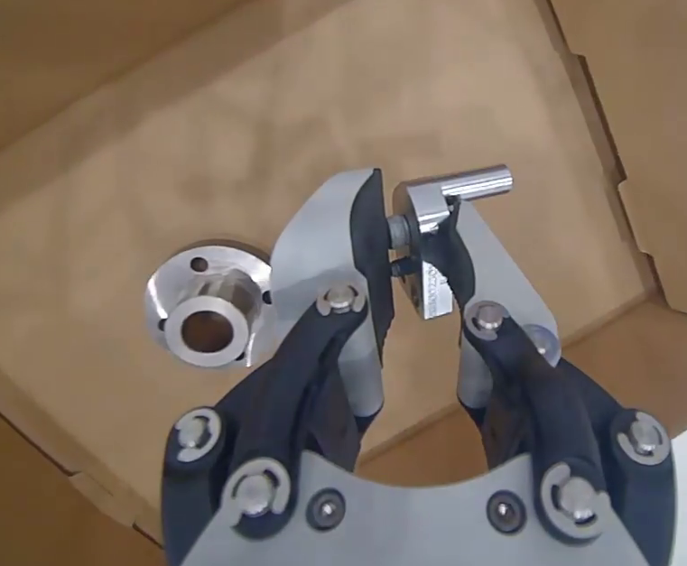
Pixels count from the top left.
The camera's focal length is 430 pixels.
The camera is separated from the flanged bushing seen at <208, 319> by 18.2 cm.
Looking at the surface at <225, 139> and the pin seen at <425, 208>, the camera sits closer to the pin seen at <425, 208>.
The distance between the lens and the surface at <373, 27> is 14.4 cm.
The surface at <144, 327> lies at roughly 19.6 cm from the camera.
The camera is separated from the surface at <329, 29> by 14.4 cm.
